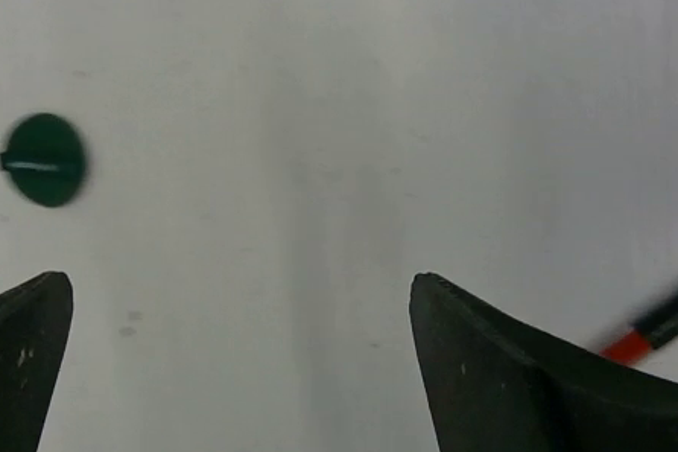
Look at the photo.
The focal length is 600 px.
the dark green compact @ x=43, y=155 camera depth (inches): 12.6
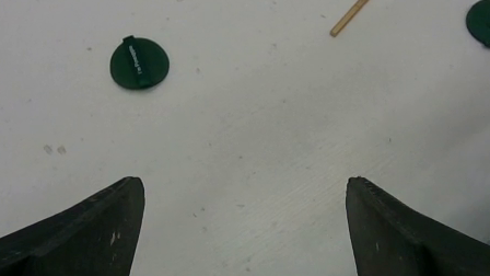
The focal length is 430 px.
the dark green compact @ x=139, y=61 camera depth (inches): 14.7
